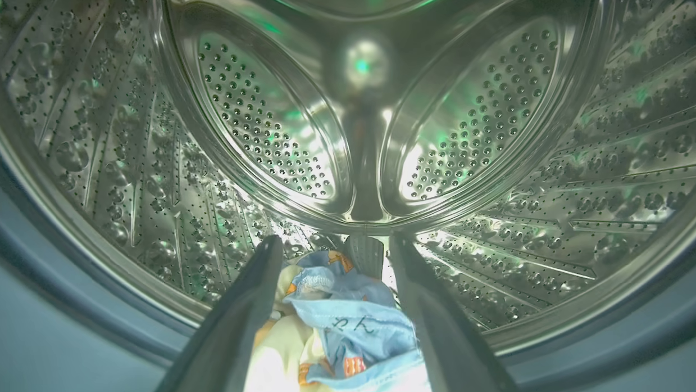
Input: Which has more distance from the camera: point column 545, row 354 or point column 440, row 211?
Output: point column 440, row 211
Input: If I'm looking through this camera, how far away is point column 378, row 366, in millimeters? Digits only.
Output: 140
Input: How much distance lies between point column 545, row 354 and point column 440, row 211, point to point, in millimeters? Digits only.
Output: 263
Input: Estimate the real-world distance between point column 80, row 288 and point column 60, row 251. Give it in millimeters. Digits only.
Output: 23
